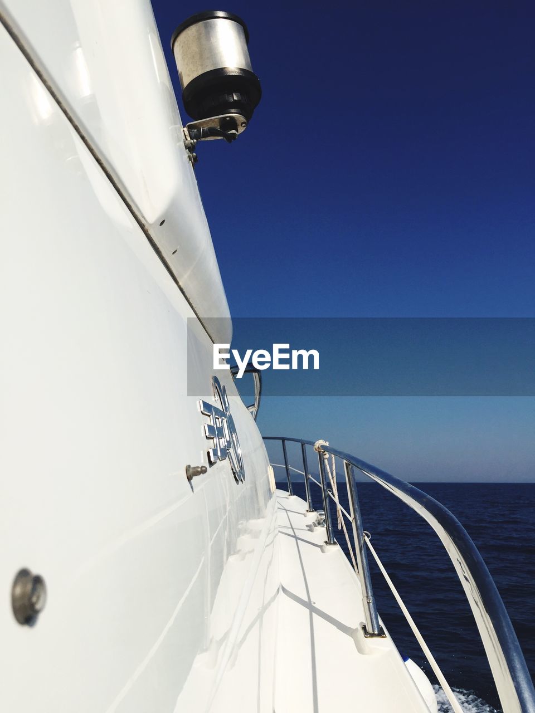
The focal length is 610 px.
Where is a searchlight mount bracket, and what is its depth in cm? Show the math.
Pixel: (213, 131)
Edges: (184, 142), (244, 118)
Apparent size = √((244 - 184)² + (142 - 118)²) = 65 px
Actual size ≈ 14.4 cm
Distance from the camera = focal length · actual size / apparent size = 610 · 14.4 / 65 = 135.1 cm
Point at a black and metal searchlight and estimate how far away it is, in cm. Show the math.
Pixel: (215, 76)
Edges: (209, 10), (221, 137)
Apparent size = √((221 - 209)² + (137 - 10)²) = 128 px
Actual size ≈ 27.9 cm
Distance from the camera = focal length · actual size / apparent size = 610 · 27.9 / 128 = 133.0 cm
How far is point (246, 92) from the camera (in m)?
1.341
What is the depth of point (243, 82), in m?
1.324
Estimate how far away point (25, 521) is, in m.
0.556
